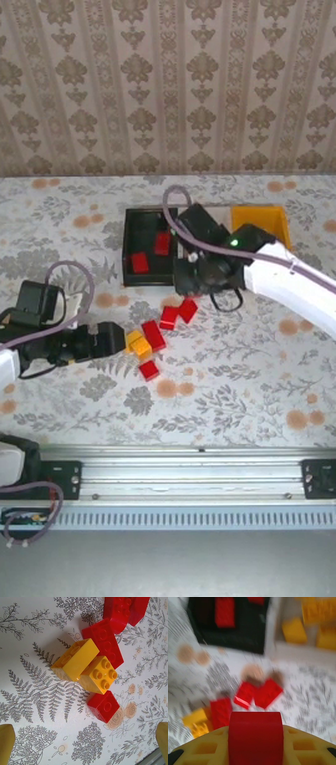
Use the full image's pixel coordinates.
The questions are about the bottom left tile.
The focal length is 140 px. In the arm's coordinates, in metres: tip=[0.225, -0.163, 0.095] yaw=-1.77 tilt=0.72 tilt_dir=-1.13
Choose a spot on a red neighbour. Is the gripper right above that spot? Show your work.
Red neighbour: at (105, 642)
Where the gripper would land: (42, 705)
Error right in the picture ≈ 0.073 m
Error up in the picture ≈ 0.073 m
Picture right, in the arm's axes = (cos(yaw), sin(yaw)) = (cos(-1.77), sin(-1.77)) = (-0.198, -0.980)
Picture up, in the arm's axes = (-sin(yaw), cos(yaw)) = (0.980, -0.198)
Move = error right × picture right + error up × picture up = 0.073 × (-0.198, -0.980) + 0.073 × (0.980, -0.198) = (0.057, -0.086) m
Target = tip + move = (0.225, -0.163) + (0.057, -0.086) = (0.282, -0.249) m
Distance to move = √(0.057² + (-0.086)²) = 0.103 m
Lined up (within 0.02 m)? 0.103 ≥ 0.02, so no
